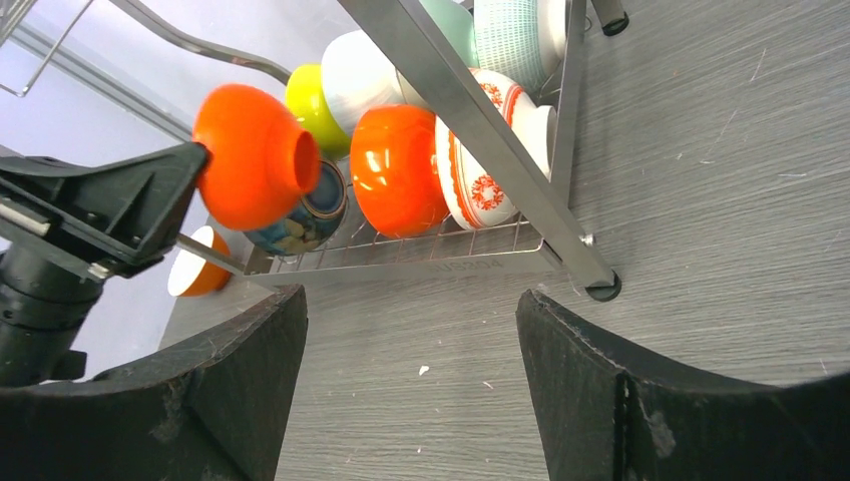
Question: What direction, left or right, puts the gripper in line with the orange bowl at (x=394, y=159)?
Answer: left

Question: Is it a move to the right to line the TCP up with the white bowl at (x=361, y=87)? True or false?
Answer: false

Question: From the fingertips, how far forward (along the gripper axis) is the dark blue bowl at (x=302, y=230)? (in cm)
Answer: 19.3 cm

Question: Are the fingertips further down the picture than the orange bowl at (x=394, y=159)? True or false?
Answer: true

